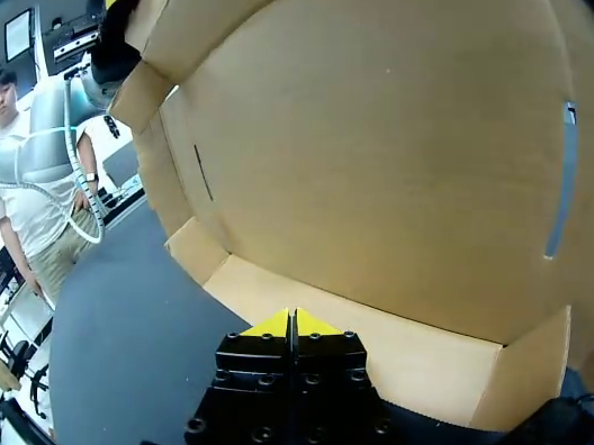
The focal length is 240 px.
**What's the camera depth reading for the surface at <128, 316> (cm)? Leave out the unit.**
16.0

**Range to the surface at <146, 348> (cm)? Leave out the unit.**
12.3

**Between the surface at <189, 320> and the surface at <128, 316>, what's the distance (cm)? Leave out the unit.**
8.3

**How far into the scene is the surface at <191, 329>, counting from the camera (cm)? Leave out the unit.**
12.9

